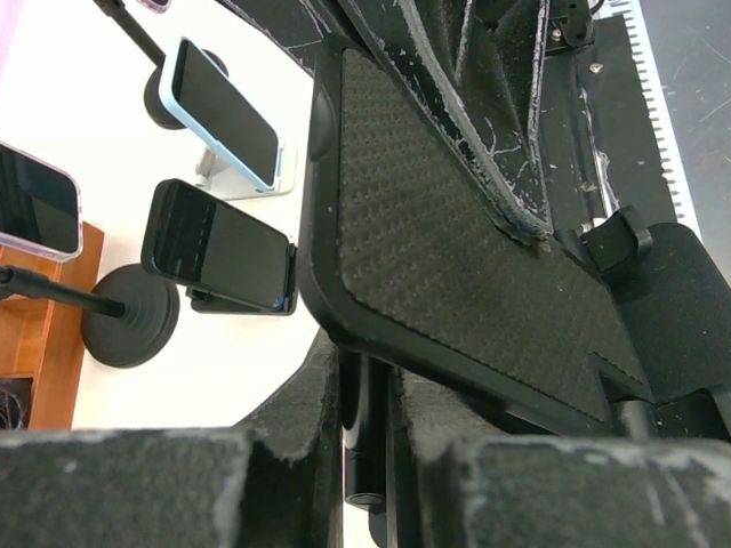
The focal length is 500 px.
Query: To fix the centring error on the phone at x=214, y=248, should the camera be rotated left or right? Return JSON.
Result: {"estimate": "left"}
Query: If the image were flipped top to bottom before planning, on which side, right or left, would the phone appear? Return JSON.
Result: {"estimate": "left"}
